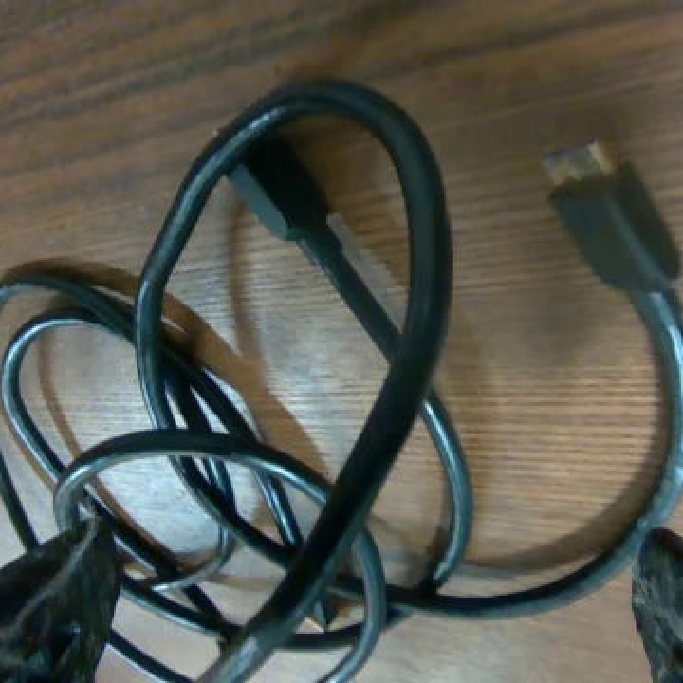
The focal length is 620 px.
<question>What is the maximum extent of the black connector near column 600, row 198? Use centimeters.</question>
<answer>2.7</answer>
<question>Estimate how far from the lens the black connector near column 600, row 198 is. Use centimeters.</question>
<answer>9.6</answer>
